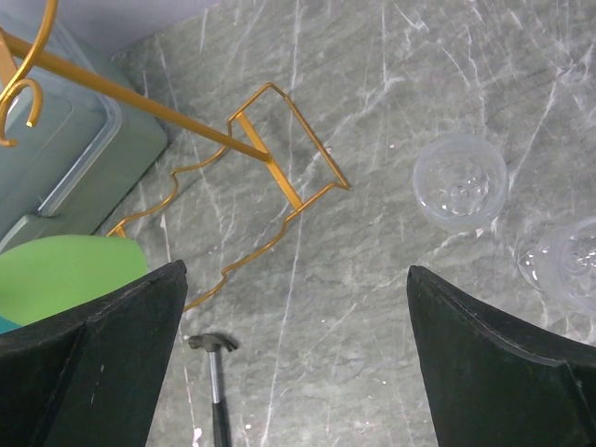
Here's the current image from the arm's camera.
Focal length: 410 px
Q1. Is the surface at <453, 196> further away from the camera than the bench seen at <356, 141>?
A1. no

